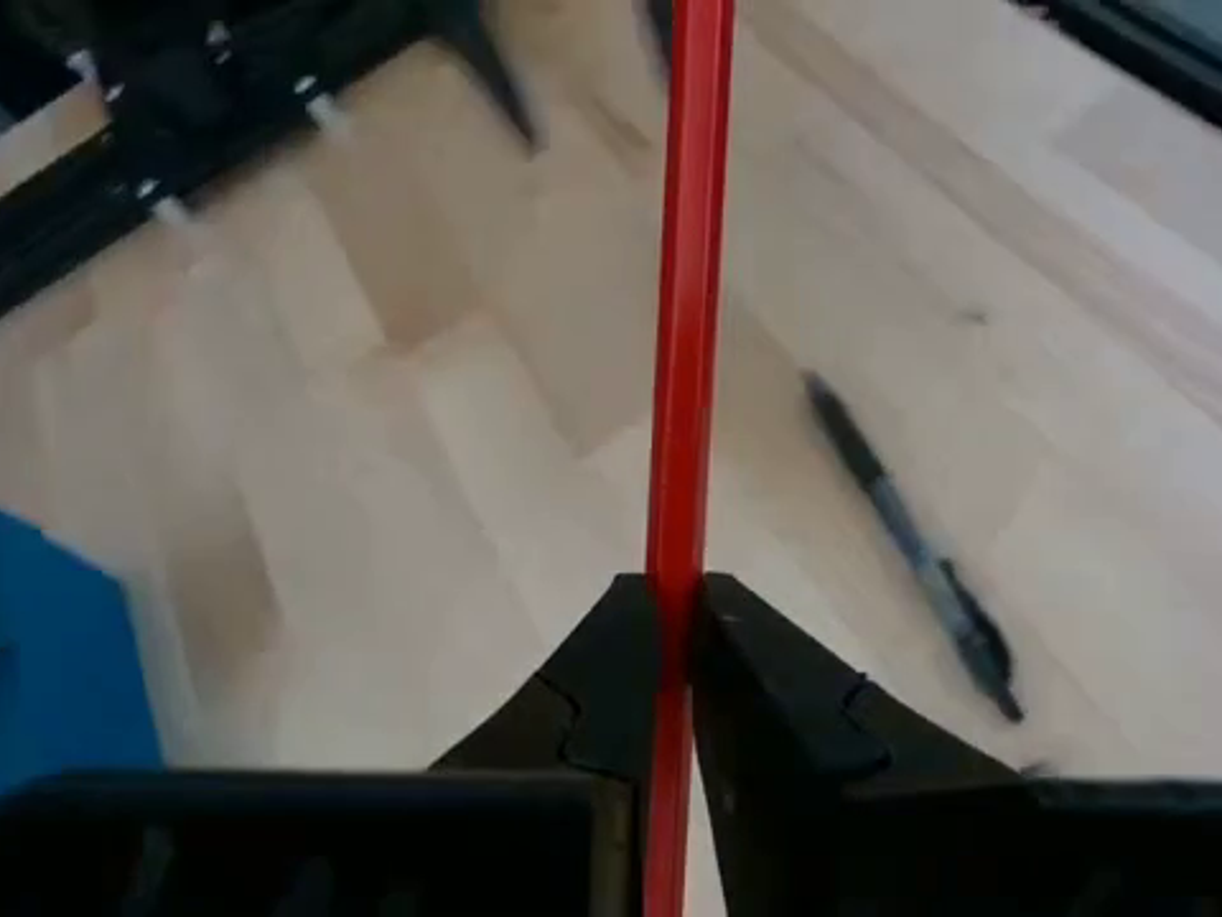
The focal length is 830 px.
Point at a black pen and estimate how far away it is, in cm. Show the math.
Pixel: (966, 622)
Edge pixels: (819, 378), (1023, 716)
Size in pixels = √((1023 − 819)² + (716 − 378)²) = 395 px
Real size ≈ 13.7 cm
Distance from the camera = focal length × real size / size in pixels = 830 × 13.7 / 395 = 28.8 cm
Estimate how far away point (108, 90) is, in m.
0.506
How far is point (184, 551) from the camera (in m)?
0.375
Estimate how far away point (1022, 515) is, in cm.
28.0
